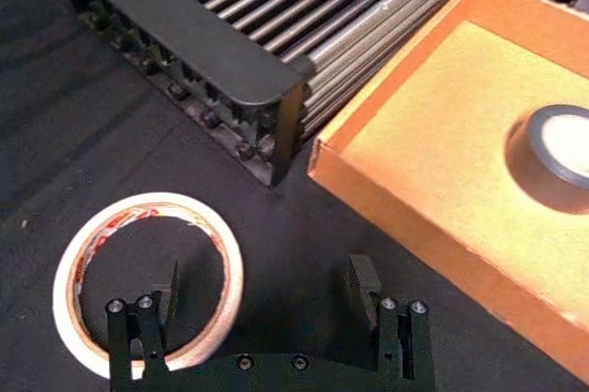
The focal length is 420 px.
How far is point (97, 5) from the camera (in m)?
0.31
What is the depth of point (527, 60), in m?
0.30
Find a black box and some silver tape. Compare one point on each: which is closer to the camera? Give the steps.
Black box: at (171, 29), depth ≈ 19.7 cm
Silver tape: at (559, 156), depth ≈ 22.6 cm
Compare the depths: 19.7 < 22.6
Answer: black box
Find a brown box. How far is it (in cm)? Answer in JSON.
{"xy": [440, 119], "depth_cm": 27.3}
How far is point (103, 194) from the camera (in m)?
0.25
